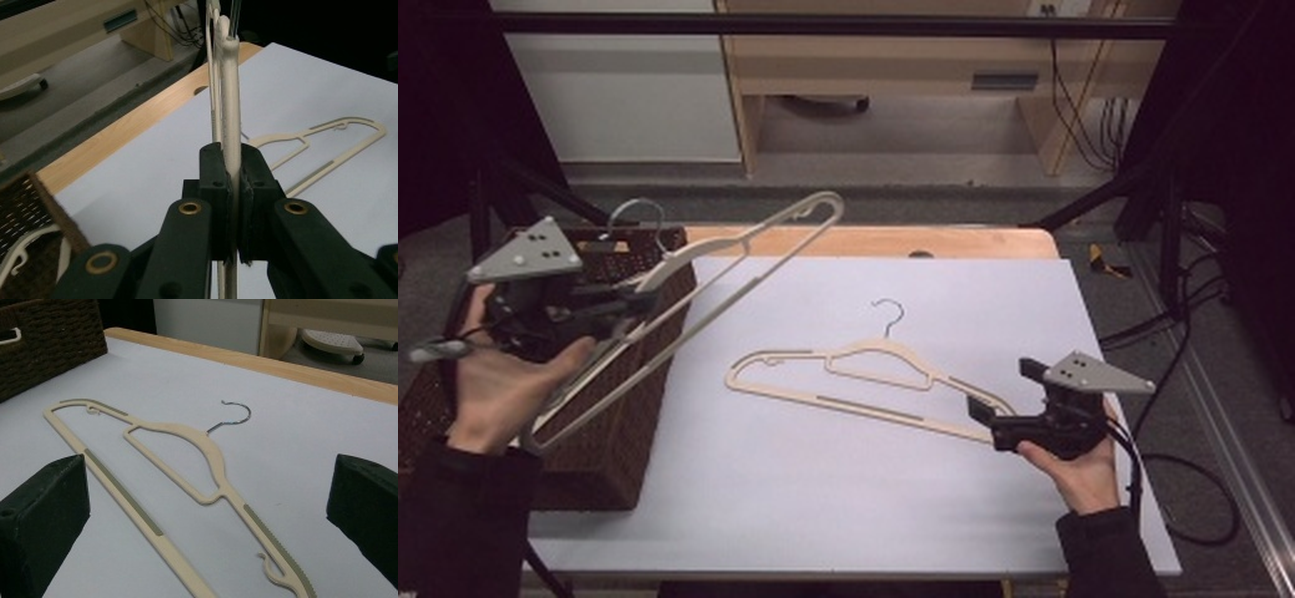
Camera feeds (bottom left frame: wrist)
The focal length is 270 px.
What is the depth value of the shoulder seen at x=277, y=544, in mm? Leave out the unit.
220
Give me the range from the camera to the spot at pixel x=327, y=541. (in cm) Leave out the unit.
22.3
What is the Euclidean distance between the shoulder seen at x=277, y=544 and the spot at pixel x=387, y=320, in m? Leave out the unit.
1.331
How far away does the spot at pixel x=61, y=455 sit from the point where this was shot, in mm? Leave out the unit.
312
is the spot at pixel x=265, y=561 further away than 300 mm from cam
no
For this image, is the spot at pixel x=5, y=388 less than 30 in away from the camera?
yes
